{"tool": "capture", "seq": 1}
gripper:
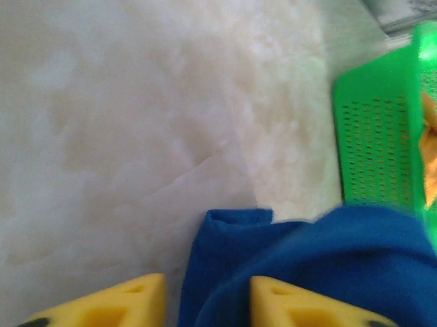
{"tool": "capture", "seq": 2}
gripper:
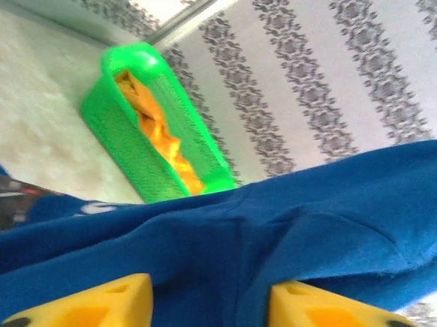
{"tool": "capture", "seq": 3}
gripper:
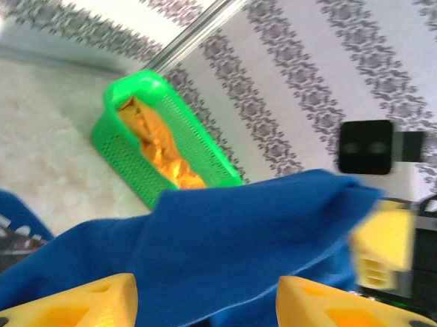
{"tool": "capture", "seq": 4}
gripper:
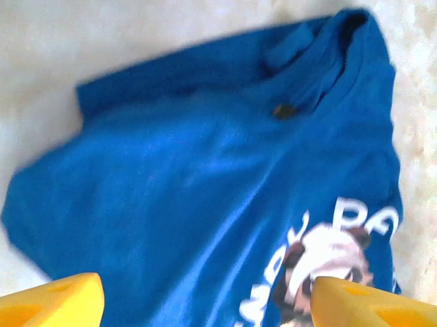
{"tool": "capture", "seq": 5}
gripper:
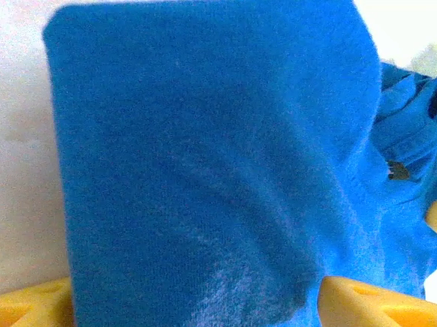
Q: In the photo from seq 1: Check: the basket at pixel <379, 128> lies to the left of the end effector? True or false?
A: false
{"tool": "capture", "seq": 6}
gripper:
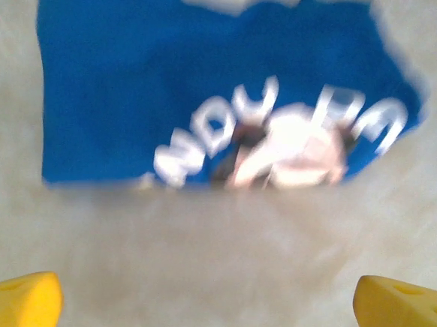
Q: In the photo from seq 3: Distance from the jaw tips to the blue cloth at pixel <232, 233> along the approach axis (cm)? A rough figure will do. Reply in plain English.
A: Counting only the direction the gripper points, the blue cloth at pixel <232, 233> is ahead of the jaw tips by 4 centimeters.
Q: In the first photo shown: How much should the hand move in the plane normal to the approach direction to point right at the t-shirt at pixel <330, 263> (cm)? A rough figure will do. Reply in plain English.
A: Aligning the claw with the t-shirt at pixel <330, 263> in the gripper frame takes 4 centimeters to the right and 1 centimeter up.
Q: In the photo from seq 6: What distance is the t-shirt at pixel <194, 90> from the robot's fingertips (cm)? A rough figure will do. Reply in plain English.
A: The gap between the jaw tips and the t-shirt at pixel <194, 90> is about 14 centimeters.
